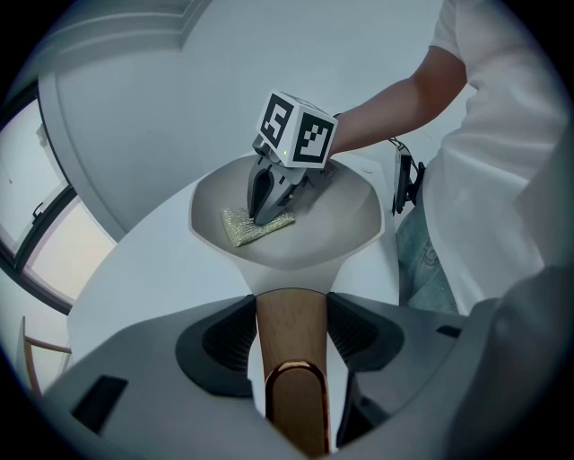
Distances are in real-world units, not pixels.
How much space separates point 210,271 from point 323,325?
218 mm

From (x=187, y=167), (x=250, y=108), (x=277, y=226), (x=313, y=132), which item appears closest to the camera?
(x=313, y=132)

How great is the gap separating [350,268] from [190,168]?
1.53 m

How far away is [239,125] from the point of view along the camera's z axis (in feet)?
2.66

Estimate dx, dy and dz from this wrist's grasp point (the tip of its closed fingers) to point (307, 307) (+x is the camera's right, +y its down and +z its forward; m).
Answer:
(0.003, -0.002, -0.031)

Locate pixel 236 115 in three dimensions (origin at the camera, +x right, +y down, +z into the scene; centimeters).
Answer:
(-38.0, -79.9, 76.0)

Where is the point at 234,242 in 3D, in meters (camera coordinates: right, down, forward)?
(-0.095, 0.024, 0.221)

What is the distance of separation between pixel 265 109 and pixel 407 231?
286 millimetres

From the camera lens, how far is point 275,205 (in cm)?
20.4

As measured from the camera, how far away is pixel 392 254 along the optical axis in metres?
0.24

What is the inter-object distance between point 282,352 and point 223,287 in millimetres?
176

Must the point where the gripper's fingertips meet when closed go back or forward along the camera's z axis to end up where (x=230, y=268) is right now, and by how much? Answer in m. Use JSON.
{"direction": "forward", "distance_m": 0.114}

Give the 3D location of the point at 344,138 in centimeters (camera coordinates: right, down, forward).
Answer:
(8.1, -13.2, 17.2)

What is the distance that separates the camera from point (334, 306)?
7.5 cm

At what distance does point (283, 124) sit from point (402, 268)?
28.3 cm

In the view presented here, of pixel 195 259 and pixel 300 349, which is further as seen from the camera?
pixel 195 259

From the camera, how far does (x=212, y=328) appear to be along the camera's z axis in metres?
0.04

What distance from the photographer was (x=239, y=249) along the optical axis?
0.730ft

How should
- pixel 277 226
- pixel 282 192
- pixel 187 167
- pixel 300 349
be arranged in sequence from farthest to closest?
pixel 187 167
pixel 277 226
pixel 282 192
pixel 300 349

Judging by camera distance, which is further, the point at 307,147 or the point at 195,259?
the point at 195,259

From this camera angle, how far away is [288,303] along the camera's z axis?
79mm

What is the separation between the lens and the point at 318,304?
3.24 inches

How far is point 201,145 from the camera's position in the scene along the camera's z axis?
1031 mm

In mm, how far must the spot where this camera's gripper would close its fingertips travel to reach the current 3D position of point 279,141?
150

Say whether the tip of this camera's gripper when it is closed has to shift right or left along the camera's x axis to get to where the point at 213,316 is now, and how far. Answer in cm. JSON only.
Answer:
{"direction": "left", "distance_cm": 4.5}

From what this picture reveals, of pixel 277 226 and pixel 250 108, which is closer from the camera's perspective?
pixel 277 226

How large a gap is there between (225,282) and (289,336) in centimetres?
17.8
